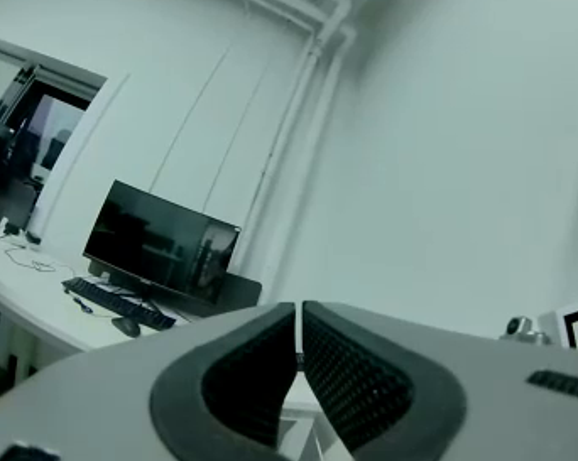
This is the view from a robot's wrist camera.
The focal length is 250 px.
how about the spot at (404,83), is it farther than 0.7 meters from the camera
Reply YES or NO.
YES
quick q: the spot at (318,2) under 3 meters from the cam? Reply YES or NO.
YES
Taking 1 meter as the threshold, is the spot at (310,149) beyond it from the camera? Reply YES or NO.
YES
the depth at the spot at (276,139), in m?
1.4
